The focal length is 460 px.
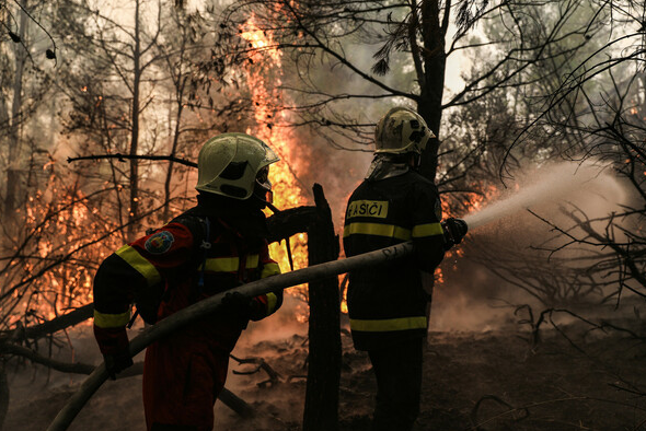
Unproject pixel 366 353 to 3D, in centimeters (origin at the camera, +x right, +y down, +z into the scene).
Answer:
(56, 179, 590)

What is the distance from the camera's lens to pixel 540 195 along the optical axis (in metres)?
4.59

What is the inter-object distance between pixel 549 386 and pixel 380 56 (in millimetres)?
3534

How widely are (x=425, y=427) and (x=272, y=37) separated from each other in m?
4.49

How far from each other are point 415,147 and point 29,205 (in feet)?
42.8

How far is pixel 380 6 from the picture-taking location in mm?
5195

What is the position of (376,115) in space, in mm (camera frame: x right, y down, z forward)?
(2880, -5440, 24755)

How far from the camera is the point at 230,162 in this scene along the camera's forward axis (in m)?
2.29

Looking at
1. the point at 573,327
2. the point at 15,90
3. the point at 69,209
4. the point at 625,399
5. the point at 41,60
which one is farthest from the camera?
the point at 41,60

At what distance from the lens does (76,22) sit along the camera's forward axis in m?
10.1

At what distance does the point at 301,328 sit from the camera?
11.9m

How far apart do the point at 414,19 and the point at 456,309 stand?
354 inches

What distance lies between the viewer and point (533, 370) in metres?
4.92

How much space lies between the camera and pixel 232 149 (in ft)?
7.67

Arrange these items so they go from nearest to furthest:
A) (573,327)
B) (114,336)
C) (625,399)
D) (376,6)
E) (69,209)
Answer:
(114,336)
(625,399)
(376,6)
(573,327)
(69,209)

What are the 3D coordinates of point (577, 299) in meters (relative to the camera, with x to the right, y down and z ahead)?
(4.43, 1.46, 7.93)

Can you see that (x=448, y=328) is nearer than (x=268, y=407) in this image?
No

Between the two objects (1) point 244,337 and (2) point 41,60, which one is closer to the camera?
(1) point 244,337

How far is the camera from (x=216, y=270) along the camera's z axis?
2234 mm

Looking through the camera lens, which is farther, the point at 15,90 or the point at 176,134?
the point at 15,90

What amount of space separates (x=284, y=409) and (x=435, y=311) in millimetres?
7716

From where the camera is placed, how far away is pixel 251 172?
7.64ft

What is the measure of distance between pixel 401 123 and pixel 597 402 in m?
3.04
